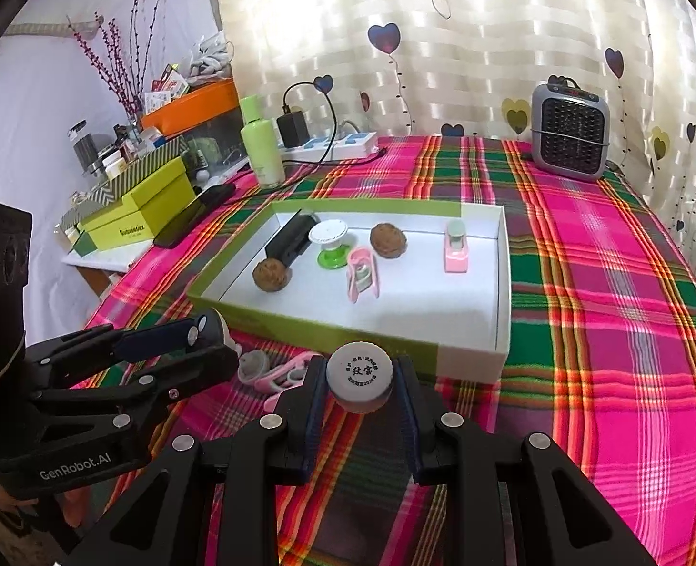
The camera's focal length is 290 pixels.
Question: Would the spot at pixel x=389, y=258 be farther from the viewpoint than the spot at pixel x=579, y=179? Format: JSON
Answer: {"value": false}

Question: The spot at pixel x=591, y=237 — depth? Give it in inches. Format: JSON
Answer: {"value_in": 8.6}

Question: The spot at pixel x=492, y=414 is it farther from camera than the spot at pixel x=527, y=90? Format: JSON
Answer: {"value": false}

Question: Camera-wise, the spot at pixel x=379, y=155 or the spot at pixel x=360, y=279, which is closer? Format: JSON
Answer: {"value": "spot at pixel x=360, y=279"}

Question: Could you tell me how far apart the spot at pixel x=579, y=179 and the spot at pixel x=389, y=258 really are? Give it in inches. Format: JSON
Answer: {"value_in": 12.7}

